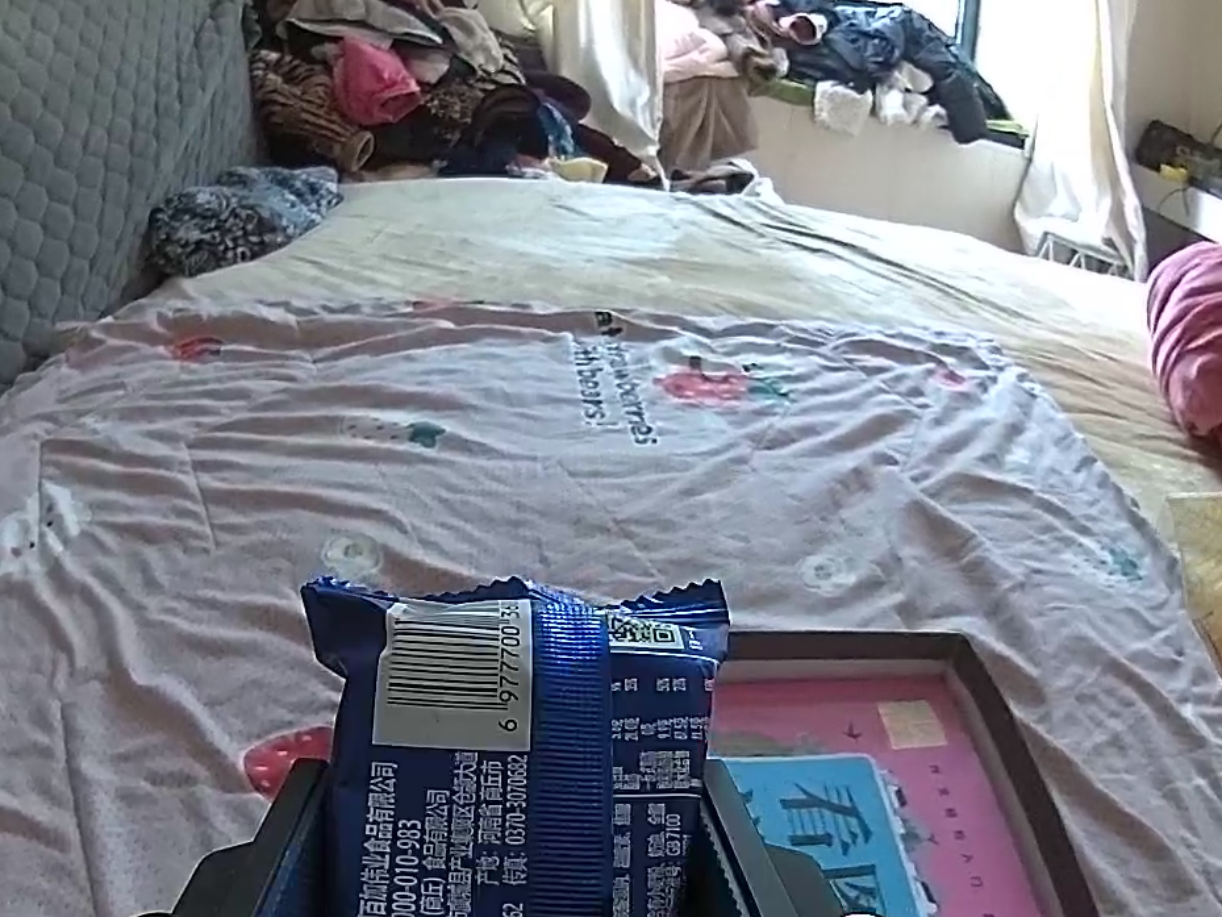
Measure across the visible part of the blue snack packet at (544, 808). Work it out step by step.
True size ≈ 5.0 cm
Opposite edges: (330, 804), (697, 811)
Size in pixels = sqrt((697 - 330)^2 + (811 - 804)^2) = 367 px
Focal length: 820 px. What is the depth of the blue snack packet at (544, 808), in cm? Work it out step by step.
Depth = focal length * true size / size in pixels = 820 * 5.0 / 367 = 11.2 cm
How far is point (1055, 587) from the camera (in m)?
0.45
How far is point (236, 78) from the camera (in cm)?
125.6
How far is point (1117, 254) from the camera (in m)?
1.96
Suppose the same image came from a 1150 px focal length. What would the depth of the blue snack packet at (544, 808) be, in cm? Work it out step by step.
Depth = focal length * true size / size in pixels = 1150 * 5.0 / 367 = 15.7 cm
